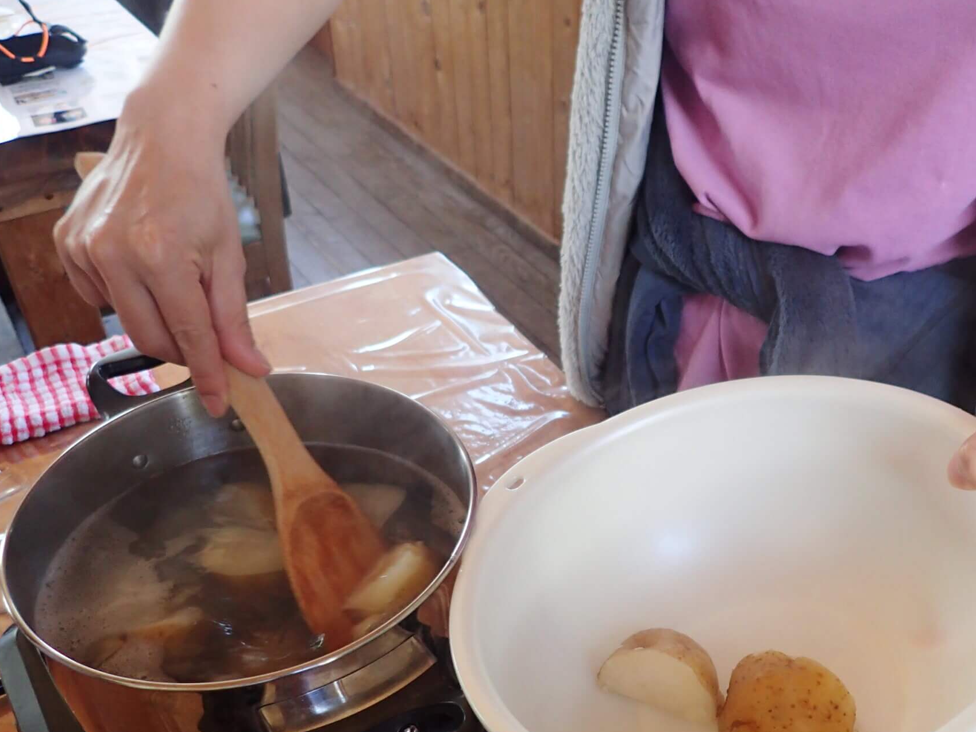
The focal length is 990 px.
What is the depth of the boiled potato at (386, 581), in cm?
65.1
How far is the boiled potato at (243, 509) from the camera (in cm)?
76.2
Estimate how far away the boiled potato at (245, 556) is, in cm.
72.8
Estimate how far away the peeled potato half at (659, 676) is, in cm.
56.5
